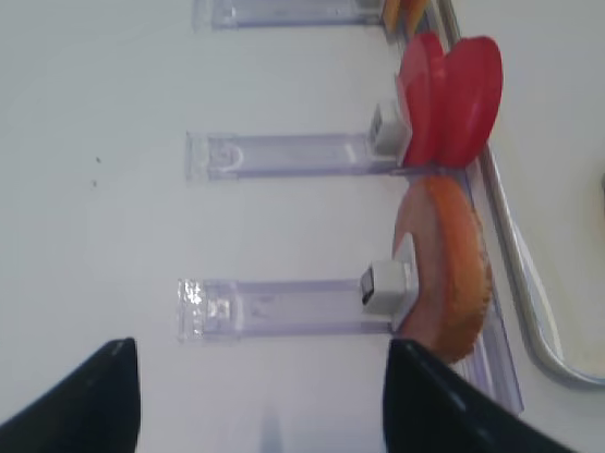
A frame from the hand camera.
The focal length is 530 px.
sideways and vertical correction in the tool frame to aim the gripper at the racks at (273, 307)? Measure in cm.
1.0 centimetres right, 8.6 centimetres down
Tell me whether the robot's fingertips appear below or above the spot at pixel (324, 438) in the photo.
above
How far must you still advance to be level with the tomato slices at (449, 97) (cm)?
20.9 centimetres
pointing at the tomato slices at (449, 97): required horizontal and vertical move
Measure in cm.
11.1 centimetres right, 3.2 centimetres up
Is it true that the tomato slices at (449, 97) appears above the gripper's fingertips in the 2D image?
yes
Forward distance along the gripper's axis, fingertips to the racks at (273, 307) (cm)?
17.8 centimetres
